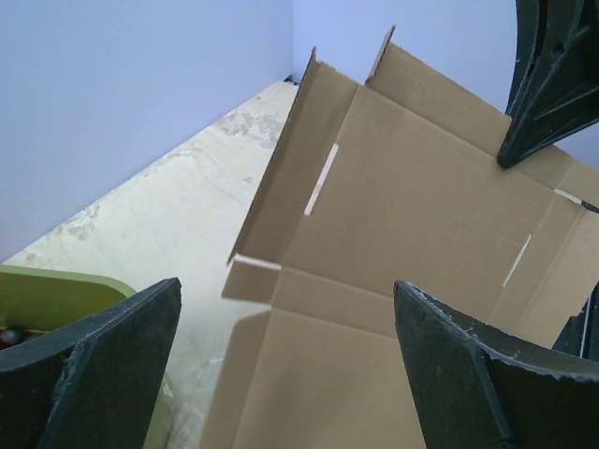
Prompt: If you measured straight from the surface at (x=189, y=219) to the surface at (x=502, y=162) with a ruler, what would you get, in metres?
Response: Roughly 0.468 metres.

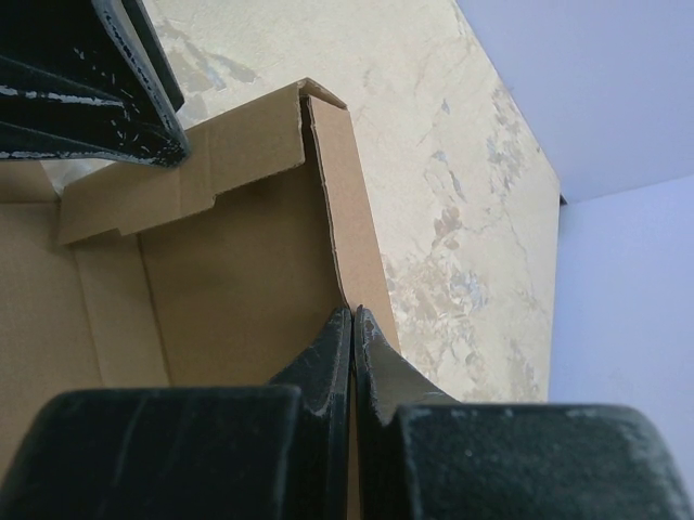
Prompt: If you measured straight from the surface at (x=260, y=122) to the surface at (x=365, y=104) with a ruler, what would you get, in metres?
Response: Roughly 0.258 metres.

